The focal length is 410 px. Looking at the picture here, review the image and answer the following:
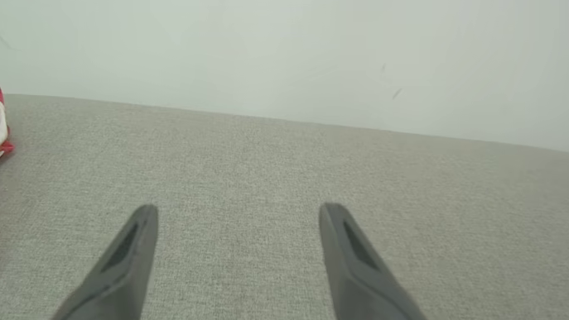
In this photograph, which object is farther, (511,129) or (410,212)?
(511,129)

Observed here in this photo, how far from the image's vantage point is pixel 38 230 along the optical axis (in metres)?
0.247

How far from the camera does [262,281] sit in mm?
241

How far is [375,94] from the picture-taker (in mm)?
668

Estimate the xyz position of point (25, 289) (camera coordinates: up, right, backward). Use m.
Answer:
(-0.073, -0.146, -0.205)

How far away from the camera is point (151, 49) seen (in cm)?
60.4

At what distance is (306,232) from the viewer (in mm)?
287

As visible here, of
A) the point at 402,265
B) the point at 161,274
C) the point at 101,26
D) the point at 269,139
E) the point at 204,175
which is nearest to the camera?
the point at 161,274

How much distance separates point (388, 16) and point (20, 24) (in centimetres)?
53.4

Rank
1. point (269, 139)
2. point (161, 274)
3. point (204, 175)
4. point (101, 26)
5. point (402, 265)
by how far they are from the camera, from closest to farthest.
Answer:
point (161, 274), point (402, 265), point (204, 175), point (269, 139), point (101, 26)

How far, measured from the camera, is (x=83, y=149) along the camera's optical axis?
346mm

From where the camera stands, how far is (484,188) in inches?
15.67

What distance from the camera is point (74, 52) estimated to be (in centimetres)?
59.4

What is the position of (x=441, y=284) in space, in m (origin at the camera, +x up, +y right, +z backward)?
(-0.082, 0.103, -0.271)

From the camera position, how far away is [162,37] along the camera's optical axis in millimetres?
598

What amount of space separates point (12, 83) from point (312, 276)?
23.64 inches

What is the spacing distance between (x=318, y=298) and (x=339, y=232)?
0.154 metres

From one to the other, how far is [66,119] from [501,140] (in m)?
0.665

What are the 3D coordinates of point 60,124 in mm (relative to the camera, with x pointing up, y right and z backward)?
(37, -226, -390)

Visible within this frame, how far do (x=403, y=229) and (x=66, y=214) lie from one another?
247 millimetres

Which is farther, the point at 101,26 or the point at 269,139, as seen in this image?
the point at 101,26

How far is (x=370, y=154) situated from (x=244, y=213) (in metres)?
0.181

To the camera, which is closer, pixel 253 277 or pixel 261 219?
pixel 253 277
